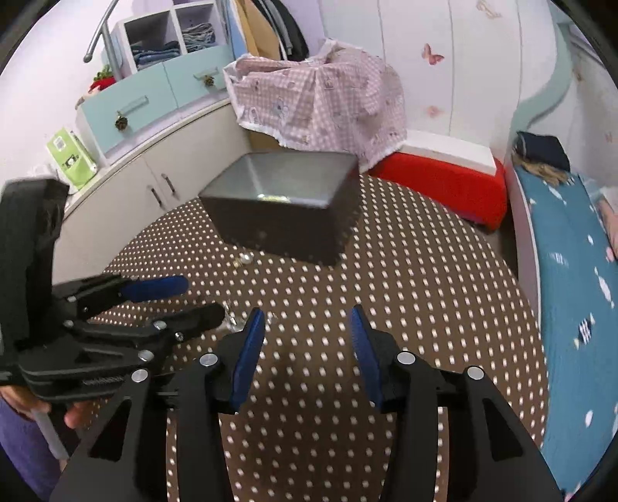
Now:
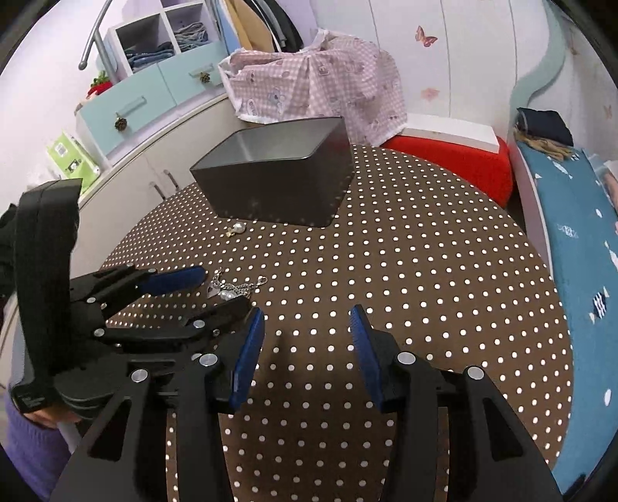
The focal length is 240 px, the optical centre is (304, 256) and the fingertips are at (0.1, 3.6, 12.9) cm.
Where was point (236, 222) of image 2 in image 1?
[243, 252]
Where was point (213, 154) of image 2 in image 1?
[222, 179]
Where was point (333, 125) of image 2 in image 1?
[347, 166]
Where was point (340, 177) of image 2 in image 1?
[347, 212]
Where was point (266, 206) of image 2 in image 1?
[274, 238]
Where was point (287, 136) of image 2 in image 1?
[300, 171]
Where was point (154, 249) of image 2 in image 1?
[156, 268]
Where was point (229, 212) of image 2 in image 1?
[235, 240]
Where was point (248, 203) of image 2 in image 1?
[256, 233]
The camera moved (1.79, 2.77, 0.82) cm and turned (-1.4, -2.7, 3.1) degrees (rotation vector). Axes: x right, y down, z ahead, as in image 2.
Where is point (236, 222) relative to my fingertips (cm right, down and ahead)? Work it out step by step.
Match in image 1: (243, 252)
Lens distortion: small
Corrected for the turn = (243, 252) rotated by (1.4, 2.7, -3.1) degrees = (255, 249)
Shift in y = 249 − 222 = 27 px
Pixels from centre = 249 − 256 = -7 px
Depth = (focal length × move down − pixels from centre × move ahead) / shift = (240 × 2.77 − (-7) × 0.82) / 27 = (664.8 − (-5.74)) / 27 = 670.54 / 27 = 24.8 cm
Right of the camera ≈ -7.4 cm
Down from the camera ≈ -3.7 cm
From the fingertips = (right, down, depth) − fingertips = (-7.4, -3.7, 24.8) − (0.1, 3.6, 12.9) = (-7.5, -7.3, 11.9) cm
If I closed now, would that point be between the fingertips? no
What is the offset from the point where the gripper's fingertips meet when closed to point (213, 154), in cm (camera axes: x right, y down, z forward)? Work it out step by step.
Match in image 1: (222, 179)
Lens distortion: too large to triangulate
Depth by eye ≈ 23.3 cm
Right of the camera ≈ -10.0 cm
Down from the camera ≈ -11.3 cm
From the fingertips = (right, down, depth) − fingertips = (-10.0, -11.3, 23.3) − (0.1, 3.6, 12.9) = (-10.1, -14.9, 10.4) cm
If I closed now, would that point be between the fingertips? no
